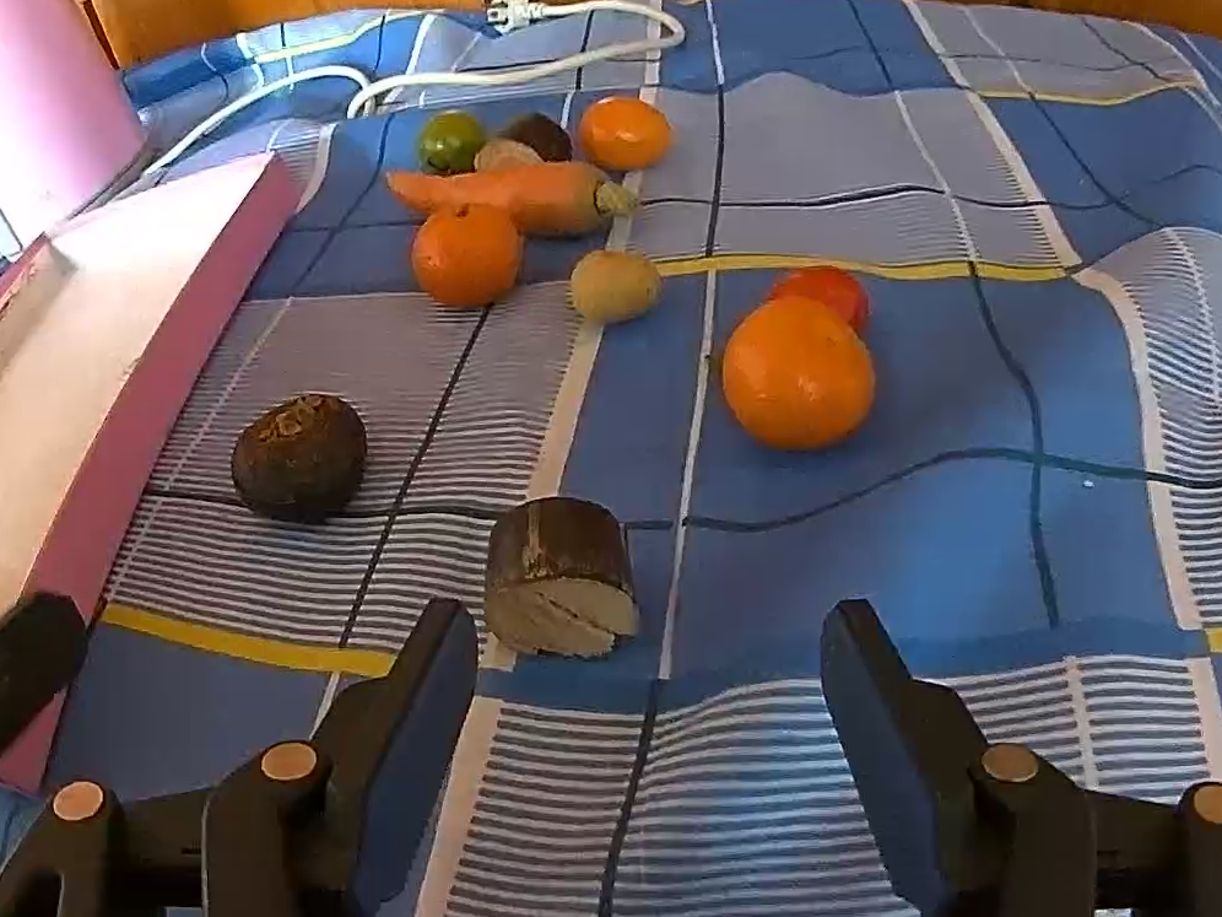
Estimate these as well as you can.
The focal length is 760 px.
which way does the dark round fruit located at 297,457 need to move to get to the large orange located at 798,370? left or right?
right
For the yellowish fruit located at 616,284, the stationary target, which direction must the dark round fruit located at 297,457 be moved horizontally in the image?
right
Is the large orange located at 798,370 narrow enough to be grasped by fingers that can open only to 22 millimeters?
nope
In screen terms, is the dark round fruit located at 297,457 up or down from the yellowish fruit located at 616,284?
down
